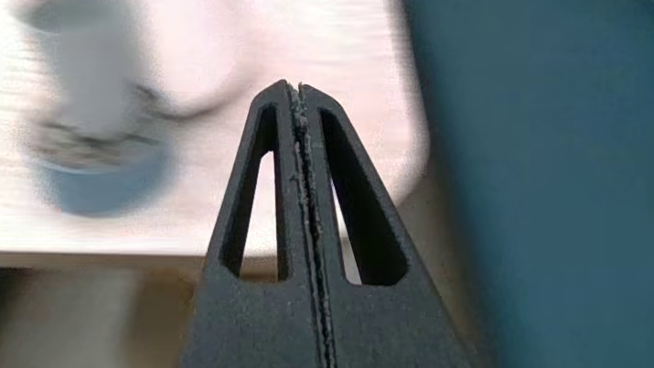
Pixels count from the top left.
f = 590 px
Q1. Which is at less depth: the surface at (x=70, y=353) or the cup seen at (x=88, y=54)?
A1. Closer: the cup seen at (x=88, y=54)

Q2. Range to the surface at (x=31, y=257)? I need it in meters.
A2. 0.446 meters.

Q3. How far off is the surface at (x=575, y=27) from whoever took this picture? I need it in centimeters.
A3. Somewhere near 120.8 centimeters.

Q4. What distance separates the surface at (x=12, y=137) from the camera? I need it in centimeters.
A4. Around 54.3 centimeters.

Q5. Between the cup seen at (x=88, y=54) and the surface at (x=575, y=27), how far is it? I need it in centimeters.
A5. roughly 105.7 centimeters

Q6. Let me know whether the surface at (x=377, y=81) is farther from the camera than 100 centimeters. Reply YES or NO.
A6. NO

